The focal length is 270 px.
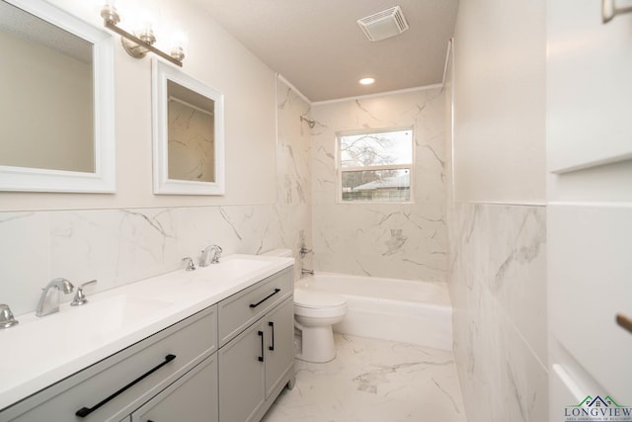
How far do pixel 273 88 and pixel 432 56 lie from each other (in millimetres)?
1493

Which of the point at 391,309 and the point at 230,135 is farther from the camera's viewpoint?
the point at 391,309

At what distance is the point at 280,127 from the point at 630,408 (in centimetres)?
288

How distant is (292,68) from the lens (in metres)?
2.68

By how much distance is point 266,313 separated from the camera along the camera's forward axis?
1595mm

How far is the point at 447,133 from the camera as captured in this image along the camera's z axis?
2727 millimetres

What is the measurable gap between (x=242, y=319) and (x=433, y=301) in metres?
1.97

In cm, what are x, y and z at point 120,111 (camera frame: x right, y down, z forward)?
(-95, -48, 133)

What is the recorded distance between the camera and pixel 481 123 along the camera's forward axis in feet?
3.95

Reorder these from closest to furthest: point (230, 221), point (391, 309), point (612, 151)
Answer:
point (612, 151), point (230, 221), point (391, 309)

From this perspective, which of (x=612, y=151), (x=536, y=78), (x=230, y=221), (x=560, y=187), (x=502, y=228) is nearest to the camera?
(x=612, y=151)

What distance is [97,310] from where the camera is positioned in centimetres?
112

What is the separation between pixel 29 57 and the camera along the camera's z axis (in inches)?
41.1

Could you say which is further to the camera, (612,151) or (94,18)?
(94,18)

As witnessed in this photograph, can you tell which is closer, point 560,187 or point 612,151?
point 612,151

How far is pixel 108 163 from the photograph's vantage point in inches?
50.0

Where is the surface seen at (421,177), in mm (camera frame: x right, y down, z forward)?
(1214, -388, 3170)

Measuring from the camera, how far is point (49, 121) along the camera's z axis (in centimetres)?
109

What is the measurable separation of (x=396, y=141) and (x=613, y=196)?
316 centimetres

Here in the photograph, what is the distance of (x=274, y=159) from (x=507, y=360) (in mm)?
2343

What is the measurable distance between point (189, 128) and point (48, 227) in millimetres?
924

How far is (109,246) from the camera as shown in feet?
4.18

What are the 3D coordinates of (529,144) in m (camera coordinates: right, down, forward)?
(0.53, -0.16, 0.68)
